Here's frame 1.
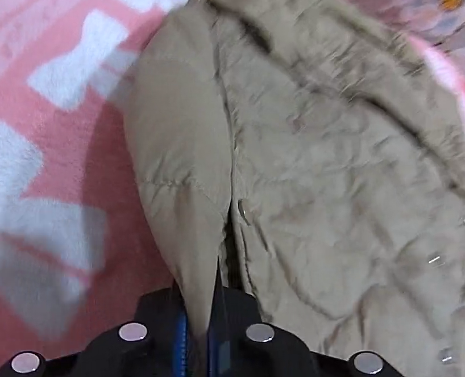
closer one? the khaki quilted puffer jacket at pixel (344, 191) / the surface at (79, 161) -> the surface at (79, 161)
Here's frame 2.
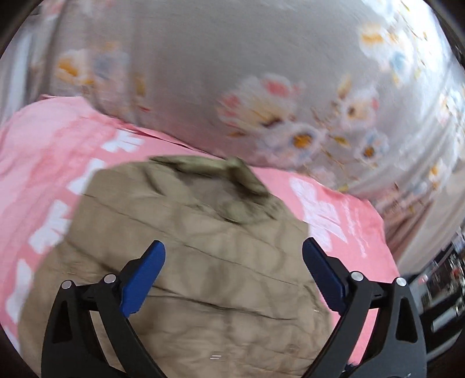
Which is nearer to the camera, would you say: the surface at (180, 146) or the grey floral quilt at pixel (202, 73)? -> the grey floral quilt at pixel (202, 73)
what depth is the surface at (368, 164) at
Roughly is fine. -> 539 mm
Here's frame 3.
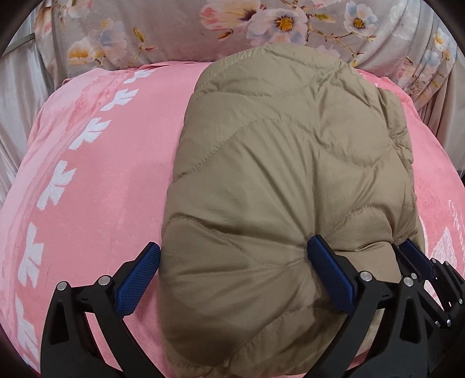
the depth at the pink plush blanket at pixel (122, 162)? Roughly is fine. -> 228 mm
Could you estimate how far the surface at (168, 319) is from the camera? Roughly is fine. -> 78 mm
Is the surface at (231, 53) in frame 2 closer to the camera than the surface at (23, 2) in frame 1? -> no
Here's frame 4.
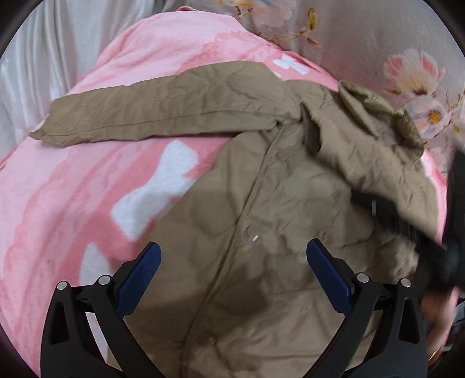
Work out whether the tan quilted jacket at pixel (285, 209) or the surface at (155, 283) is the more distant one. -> the tan quilted jacket at pixel (285, 209)
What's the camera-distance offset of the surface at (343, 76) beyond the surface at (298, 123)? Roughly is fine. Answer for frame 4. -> 158 mm
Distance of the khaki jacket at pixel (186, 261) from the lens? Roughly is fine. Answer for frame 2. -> 241 mm
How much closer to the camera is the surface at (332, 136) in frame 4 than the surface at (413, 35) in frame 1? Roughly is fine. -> 479 mm
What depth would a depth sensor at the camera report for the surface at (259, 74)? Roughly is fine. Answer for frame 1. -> 277 mm
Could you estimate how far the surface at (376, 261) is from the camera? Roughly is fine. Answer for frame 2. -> 449 mm
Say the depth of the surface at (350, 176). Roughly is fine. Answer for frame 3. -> 100 mm
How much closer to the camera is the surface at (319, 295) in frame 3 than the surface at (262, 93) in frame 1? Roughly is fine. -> 189 mm
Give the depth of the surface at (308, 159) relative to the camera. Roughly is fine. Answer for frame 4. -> 188 mm
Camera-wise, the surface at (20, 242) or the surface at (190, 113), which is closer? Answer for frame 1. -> the surface at (20, 242)
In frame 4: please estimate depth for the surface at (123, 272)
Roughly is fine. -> 71 mm
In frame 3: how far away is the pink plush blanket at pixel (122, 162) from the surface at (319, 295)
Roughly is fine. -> 279 mm
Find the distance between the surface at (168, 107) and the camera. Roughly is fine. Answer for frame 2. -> 407 mm
